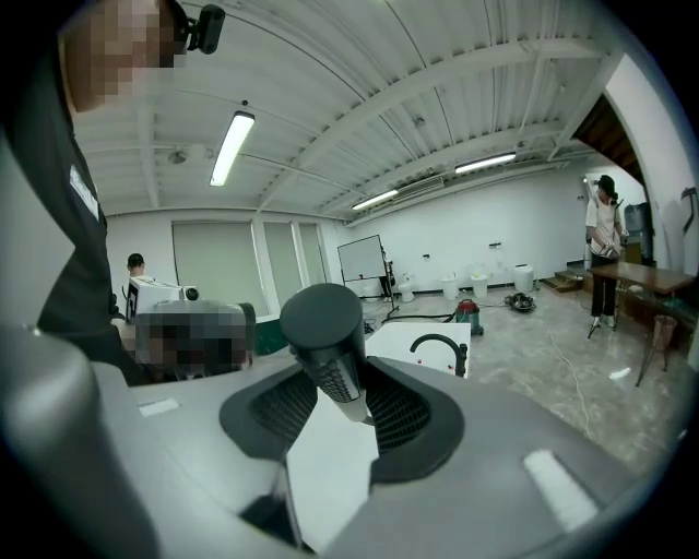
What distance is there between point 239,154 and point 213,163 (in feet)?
1.54

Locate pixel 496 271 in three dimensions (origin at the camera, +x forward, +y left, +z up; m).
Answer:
(3.264, -3.718, 0.108)

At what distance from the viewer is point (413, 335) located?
1.35 meters

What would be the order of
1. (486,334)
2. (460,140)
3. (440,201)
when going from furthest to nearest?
(440,201), (460,140), (486,334)

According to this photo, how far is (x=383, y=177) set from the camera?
3.14 metres

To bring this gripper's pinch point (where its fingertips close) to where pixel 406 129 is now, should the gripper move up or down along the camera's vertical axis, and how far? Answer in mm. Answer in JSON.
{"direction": "up", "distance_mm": 2147}

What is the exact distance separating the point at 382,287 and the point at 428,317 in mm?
1848

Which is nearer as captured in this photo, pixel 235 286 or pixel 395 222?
pixel 235 286

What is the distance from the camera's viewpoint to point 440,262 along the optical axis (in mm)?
4137

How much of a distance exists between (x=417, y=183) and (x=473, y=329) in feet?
10.45

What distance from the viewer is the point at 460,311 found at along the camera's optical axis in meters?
1.90

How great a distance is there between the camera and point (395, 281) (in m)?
5.08

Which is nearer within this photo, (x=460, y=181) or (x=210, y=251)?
(x=210, y=251)

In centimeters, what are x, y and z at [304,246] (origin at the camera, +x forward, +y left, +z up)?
(437.2, 114.0, 80.1)

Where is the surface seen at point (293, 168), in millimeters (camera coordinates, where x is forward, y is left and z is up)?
(2116, 775, 1570)

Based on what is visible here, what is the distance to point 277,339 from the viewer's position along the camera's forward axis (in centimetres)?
274.0

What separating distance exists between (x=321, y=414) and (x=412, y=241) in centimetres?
465.1

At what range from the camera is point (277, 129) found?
4.894 ft

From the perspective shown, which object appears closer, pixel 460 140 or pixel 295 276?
pixel 460 140

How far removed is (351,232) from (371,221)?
2.883 ft

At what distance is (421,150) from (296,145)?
6.882 feet

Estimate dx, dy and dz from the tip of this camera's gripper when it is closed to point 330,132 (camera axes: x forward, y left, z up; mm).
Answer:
(1565, 189, 1832)

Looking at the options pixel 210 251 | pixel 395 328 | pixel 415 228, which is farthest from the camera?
pixel 415 228

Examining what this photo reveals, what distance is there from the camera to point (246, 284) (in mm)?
3129

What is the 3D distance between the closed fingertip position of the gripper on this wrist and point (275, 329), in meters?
2.99

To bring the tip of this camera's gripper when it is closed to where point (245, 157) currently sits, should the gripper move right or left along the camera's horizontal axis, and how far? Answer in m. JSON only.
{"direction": "left", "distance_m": 1.280}

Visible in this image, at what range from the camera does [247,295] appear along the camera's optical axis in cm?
311.9
